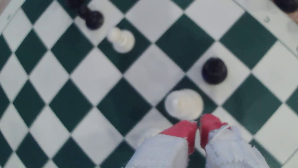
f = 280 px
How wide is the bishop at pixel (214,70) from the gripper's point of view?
1.9 cm
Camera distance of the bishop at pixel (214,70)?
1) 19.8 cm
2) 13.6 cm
1
